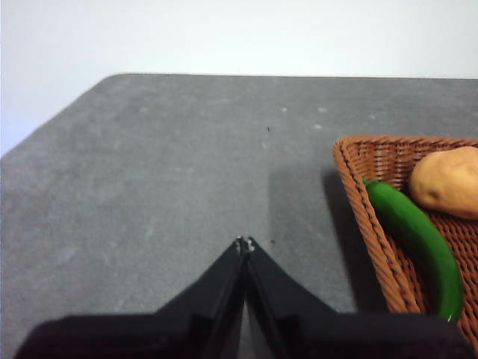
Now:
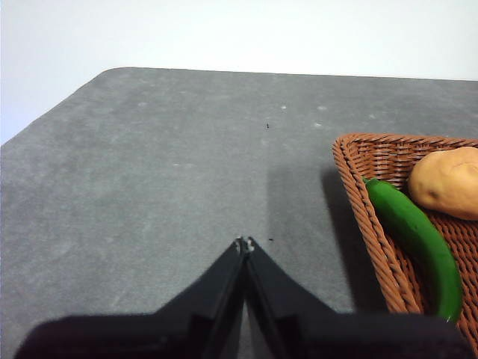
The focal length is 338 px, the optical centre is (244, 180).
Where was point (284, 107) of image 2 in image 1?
[284, 109]
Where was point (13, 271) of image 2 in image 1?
[18, 277]
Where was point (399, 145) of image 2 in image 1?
[399, 146]
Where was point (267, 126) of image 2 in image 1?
[268, 128]
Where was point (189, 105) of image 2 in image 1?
[190, 110]
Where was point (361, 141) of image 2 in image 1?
[361, 143]
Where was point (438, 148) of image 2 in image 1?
[438, 148]
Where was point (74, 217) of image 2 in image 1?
[78, 222]
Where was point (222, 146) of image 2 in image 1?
[224, 150]
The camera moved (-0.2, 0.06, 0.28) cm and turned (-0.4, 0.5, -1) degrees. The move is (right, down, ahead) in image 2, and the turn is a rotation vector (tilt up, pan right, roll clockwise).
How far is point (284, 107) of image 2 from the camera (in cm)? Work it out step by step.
In image 1: (284, 109)
Lens distortion: small
With the camera's turn undone = (284, 109) rotated by (0.4, -0.5, 1) degrees = (282, 107)
Disparity in x = 282 - 284 = -2 px, too small to triangulate
Depth by eye ≈ 58.0 cm
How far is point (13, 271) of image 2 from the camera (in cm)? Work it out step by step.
In image 1: (18, 277)
Lens distortion: small
With the camera's turn undone = (18, 277) rotated by (0.4, -0.5, 1) degrees = (13, 271)
Disparity in x = 13 - 13 = 0 px, too small to triangulate
Depth by eye ≈ 26.8 cm
